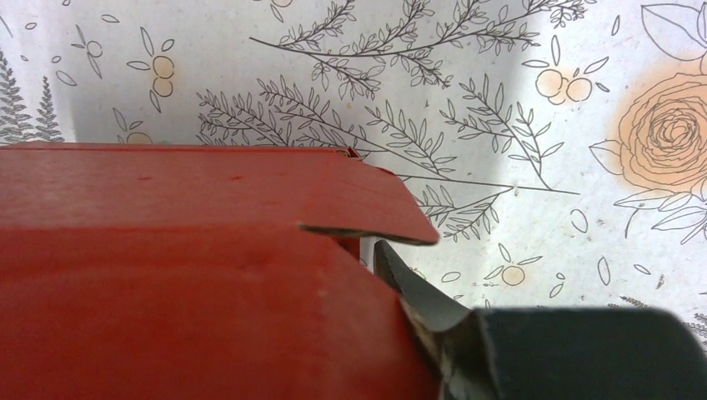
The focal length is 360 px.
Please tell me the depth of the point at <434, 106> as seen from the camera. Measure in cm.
Approximately 13.5 cm.

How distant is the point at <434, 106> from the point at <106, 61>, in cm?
About 13.8 cm, straight-line.

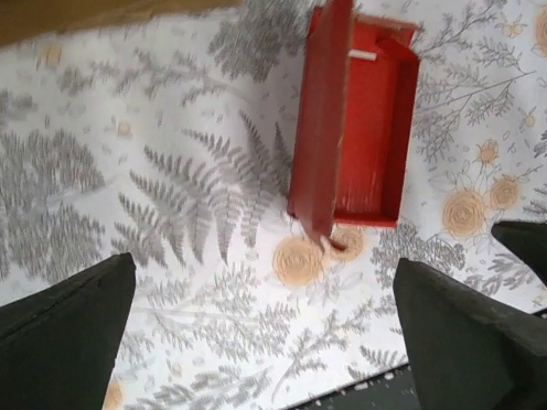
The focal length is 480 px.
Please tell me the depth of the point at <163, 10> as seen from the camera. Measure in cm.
Approximately 28.7 cm.

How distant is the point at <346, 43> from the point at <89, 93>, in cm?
About 18.1 cm, straight-line.

